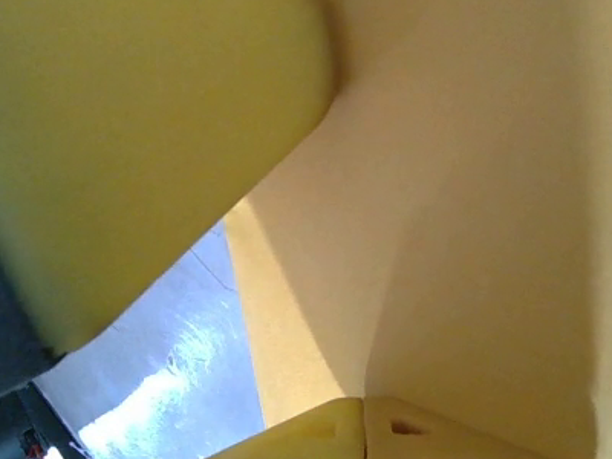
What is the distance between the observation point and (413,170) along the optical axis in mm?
67

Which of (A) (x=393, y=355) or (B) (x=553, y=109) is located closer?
(B) (x=553, y=109)

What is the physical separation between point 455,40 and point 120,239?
36 millimetres

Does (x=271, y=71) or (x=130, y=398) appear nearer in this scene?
(x=271, y=71)

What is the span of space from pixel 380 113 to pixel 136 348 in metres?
0.139

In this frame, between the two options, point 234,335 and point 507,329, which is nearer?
point 507,329

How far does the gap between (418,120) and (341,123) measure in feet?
0.040

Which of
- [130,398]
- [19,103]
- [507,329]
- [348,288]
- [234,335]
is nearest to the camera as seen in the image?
[19,103]

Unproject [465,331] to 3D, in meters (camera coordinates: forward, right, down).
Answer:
(0.071, 0.019, 0.012)

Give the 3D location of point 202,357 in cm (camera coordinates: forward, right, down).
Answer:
(14.3, -2.4, 3.0)

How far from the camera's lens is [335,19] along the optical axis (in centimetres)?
6.6

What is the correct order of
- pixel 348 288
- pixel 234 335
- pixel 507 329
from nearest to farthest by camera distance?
pixel 507 329 → pixel 348 288 → pixel 234 335

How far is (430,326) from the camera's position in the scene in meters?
0.075

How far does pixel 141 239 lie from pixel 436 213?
0.104 ft

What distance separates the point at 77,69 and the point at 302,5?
0.080 feet

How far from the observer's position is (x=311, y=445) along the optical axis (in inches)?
3.01

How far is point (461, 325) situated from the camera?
7.1cm

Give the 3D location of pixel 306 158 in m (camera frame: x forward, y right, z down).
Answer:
(0.081, 0.000, -0.010)

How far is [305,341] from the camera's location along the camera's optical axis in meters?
0.102

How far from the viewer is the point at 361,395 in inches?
3.71

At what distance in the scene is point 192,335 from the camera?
0.143m

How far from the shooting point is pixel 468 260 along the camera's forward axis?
0.216 feet

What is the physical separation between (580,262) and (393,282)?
0.027m
